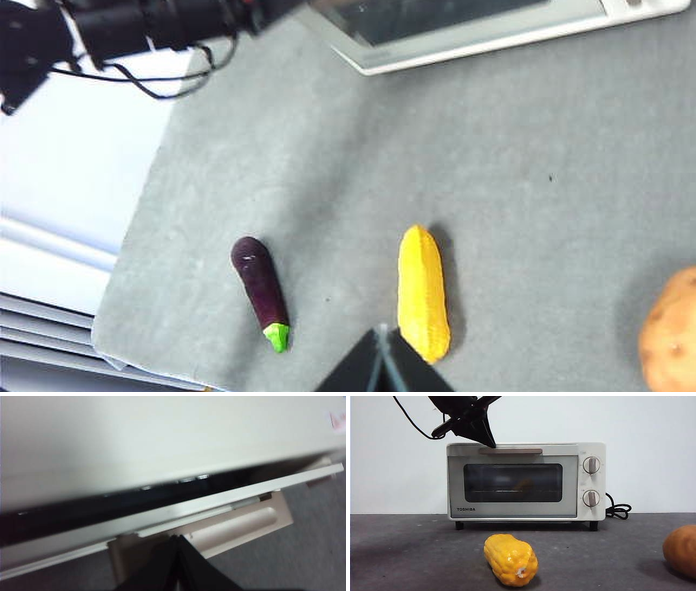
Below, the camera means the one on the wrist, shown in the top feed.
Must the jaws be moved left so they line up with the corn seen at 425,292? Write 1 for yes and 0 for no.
0
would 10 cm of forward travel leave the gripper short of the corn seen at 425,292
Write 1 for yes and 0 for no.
1
